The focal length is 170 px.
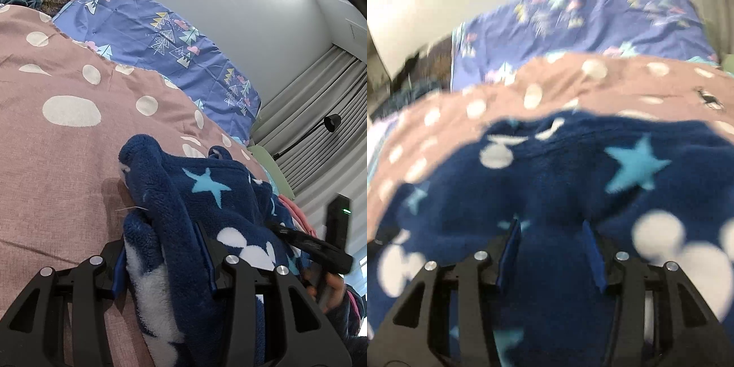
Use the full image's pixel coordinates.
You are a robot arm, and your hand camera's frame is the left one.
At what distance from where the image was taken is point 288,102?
137.0cm

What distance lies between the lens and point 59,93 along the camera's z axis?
0.14 m

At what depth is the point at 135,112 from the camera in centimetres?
25.0

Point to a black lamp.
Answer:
(331, 123)

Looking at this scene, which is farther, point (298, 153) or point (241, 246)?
point (298, 153)

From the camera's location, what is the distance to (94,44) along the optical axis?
0.50 meters

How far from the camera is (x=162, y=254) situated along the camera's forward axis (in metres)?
0.08

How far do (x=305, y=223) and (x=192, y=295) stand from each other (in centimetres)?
67.4

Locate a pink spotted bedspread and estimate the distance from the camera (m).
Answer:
(25, 158), 0.079 m

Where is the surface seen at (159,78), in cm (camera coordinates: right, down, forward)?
(-7.6, -36.9, 52.9)

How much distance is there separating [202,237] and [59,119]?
15.0 cm

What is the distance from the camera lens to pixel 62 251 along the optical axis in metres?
0.07

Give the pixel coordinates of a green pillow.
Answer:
[271,169]

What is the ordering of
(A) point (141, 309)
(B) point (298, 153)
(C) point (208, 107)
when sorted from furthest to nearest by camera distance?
(B) point (298, 153) > (C) point (208, 107) > (A) point (141, 309)

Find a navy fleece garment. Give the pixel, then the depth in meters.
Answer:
(195, 203), 0.128 meters

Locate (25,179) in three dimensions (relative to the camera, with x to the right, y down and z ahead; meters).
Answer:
(-0.094, -0.002, 0.073)

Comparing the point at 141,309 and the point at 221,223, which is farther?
the point at 221,223

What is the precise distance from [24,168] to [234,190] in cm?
17.8

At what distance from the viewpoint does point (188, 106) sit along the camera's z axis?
0.56 metres

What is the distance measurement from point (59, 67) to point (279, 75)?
1757 mm

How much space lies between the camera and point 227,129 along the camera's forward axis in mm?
1116
